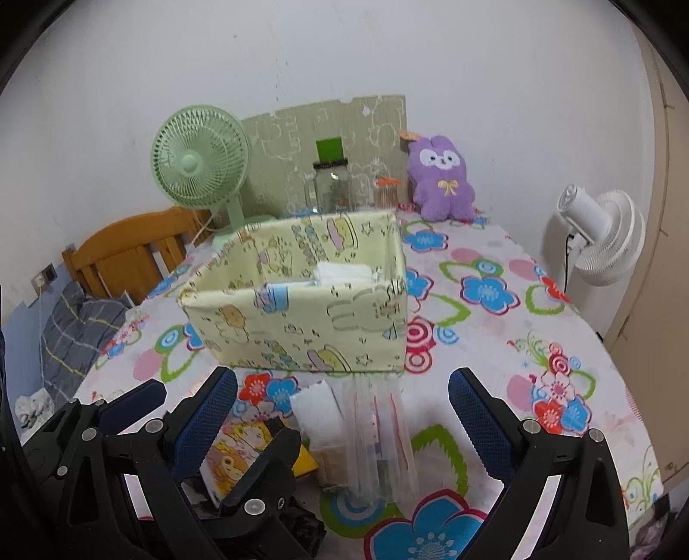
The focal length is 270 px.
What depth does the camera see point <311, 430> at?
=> About 0.176m from the camera.
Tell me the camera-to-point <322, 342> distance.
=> Depth: 0.209m.
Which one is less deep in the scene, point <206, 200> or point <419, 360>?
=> Point <419, 360> is closest.
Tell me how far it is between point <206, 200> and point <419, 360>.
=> approx 0.471m
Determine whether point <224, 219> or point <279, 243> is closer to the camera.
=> Point <279, 243> is closer to the camera.
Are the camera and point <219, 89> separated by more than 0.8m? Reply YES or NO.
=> NO
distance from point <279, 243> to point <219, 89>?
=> About 0.534m, straight-line.
